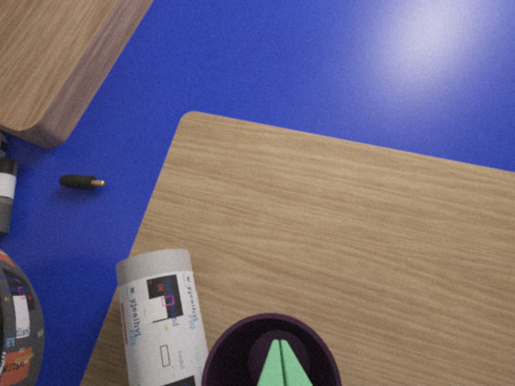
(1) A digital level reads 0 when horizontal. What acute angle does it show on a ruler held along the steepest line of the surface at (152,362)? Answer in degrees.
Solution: Approximately 0°
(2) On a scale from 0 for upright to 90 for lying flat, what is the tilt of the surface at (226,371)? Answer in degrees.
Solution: Approximately 9°
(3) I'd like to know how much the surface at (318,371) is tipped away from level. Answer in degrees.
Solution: Approximately 74°
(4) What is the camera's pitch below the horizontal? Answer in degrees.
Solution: Approximately 71°
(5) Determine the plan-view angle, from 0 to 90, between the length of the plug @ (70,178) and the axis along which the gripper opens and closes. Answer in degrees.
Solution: Approximately 5°
